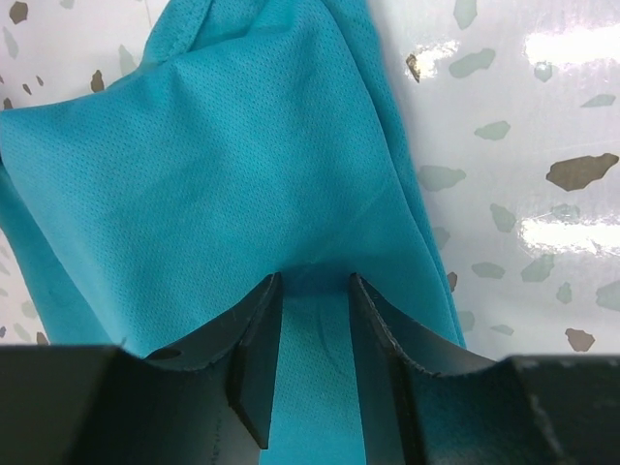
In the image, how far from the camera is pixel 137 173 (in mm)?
135

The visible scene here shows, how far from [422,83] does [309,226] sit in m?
0.064

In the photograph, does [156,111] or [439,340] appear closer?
[439,340]

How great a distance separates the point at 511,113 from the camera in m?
0.125

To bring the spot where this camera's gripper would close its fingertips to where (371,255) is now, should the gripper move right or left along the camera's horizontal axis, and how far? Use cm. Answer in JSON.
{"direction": "right", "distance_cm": 2.2}

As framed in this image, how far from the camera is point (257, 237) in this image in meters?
0.146

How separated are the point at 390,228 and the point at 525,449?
0.113 metres

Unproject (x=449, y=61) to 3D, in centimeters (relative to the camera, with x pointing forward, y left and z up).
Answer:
(12.6, -4.4, 5.9)

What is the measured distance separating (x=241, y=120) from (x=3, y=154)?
0.088 meters

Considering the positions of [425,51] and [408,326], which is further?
[425,51]

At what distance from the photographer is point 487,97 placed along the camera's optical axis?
126mm

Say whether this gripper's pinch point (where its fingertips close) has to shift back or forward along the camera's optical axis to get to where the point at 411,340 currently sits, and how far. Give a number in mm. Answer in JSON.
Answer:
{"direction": "back", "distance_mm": 66}

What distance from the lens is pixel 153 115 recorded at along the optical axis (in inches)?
5.22

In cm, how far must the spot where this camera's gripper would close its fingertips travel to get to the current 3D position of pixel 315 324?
2.0

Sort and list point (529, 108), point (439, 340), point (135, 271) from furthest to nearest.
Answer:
1. point (135, 271)
2. point (529, 108)
3. point (439, 340)

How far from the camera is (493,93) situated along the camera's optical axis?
0.125 m

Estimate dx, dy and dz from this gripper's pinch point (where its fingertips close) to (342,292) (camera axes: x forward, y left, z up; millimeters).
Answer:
(5, -11, -4)

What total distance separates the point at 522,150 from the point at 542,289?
5.3cm

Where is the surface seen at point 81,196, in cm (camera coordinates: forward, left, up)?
(13.5, 8.4, 1.5)

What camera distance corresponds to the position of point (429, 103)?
0.133 metres

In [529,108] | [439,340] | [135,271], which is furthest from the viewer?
[135,271]

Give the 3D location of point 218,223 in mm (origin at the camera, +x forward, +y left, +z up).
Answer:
(145, 38, 6)

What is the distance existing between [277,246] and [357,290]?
3.8 cm

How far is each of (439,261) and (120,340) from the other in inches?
5.27

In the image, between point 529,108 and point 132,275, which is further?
point 132,275

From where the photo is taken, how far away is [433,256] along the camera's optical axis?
147mm

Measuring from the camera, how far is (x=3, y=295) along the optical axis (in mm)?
277
